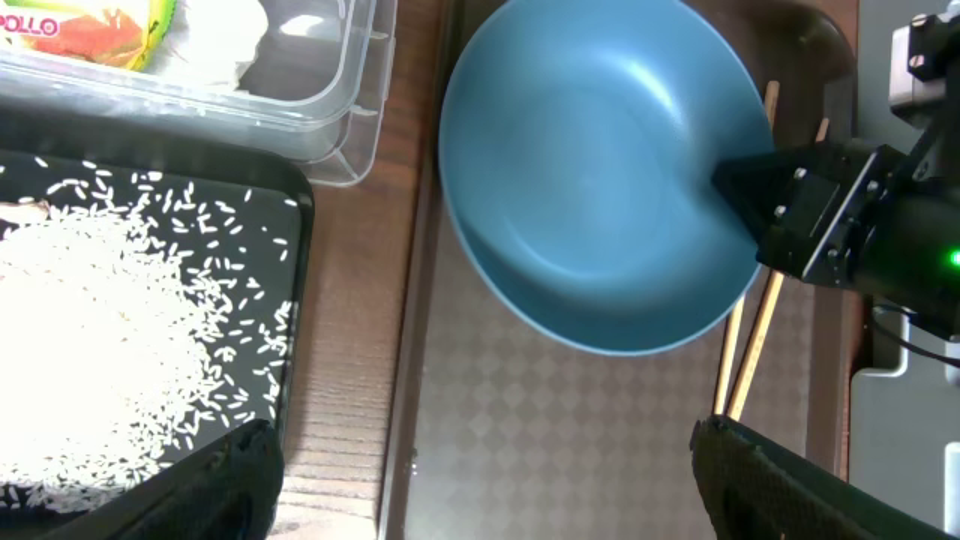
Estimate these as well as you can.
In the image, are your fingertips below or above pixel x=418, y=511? above
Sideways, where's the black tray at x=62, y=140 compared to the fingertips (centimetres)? 19.9 cm to the left
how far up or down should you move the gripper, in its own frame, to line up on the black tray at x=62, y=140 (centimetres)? 2.7 cm up
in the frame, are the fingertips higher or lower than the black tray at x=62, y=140 lower
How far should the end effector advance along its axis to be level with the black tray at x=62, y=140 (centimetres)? 16.0 cm
